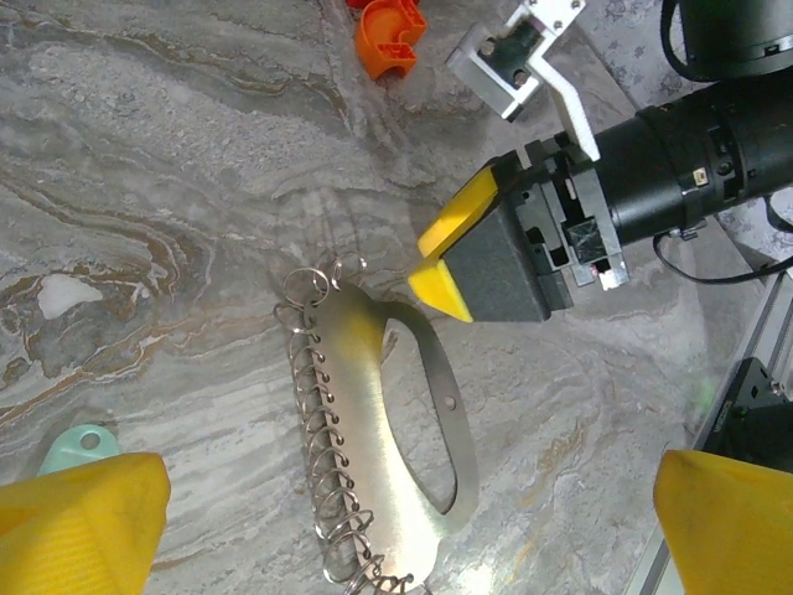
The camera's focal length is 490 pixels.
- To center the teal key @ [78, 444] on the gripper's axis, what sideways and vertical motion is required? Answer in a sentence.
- Shift 12.2 centimeters to the left and 5.3 centimeters down.
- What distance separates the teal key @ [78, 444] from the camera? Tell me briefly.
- About 17.7 centimeters from the camera.
